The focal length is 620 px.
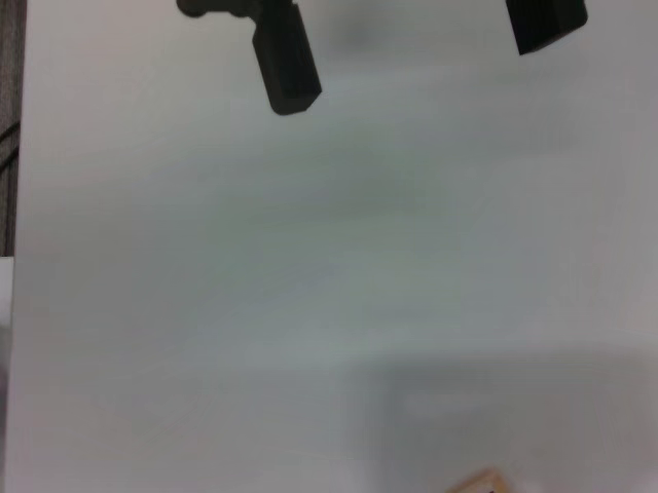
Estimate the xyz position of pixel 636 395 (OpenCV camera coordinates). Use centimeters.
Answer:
(9.4, 4.7, 19.7)

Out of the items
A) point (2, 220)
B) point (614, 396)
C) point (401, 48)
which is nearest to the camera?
point (614, 396)

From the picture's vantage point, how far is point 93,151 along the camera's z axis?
236 millimetres

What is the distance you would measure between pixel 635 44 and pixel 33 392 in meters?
0.244

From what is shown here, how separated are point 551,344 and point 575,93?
0.089m

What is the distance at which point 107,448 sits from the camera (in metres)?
0.209

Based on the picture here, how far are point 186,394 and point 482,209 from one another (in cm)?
11.9

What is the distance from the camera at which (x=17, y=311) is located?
22.4 cm

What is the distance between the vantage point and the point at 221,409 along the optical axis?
209 millimetres

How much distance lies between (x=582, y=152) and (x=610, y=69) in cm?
3.3

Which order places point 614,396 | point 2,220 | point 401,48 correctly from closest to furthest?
point 614,396
point 401,48
point 2,220

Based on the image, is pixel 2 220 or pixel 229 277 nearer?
pixel 229 277

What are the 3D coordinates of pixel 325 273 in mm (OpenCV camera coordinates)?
(-4, 9, 216)

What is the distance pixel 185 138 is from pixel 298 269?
2.63 inches

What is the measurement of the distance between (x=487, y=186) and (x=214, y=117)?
0.104 m

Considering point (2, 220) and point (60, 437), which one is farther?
point (2, 220)

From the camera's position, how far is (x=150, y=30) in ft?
0.803

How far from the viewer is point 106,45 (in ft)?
0.805

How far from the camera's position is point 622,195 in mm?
212

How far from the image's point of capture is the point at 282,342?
0.212 meters

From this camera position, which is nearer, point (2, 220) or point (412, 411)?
point (412, 411)

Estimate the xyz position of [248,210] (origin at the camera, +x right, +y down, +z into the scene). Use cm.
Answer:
(-3.2, -1.4, 22.4)

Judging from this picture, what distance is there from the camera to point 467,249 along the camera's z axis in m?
0.213
